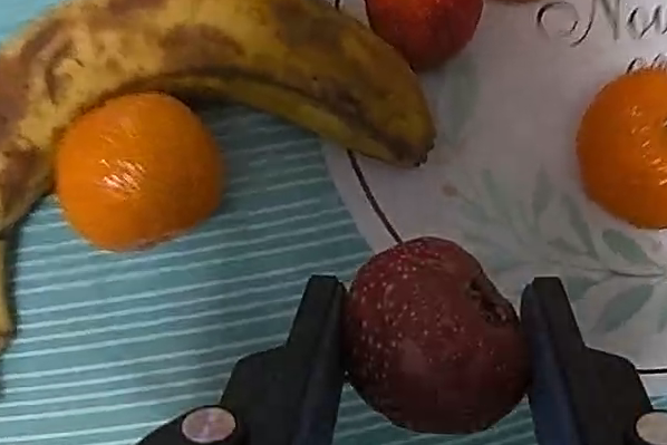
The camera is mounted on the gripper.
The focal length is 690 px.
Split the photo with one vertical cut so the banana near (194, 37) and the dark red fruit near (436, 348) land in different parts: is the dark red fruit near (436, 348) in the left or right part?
right
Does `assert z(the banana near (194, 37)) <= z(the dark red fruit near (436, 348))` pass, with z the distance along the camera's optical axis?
no
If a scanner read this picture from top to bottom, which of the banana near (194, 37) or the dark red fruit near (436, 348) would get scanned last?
the dark red fruit
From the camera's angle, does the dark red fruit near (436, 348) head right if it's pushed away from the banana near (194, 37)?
yes
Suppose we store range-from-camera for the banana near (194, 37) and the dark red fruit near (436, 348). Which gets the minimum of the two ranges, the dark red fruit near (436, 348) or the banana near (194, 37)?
the dark red fruit
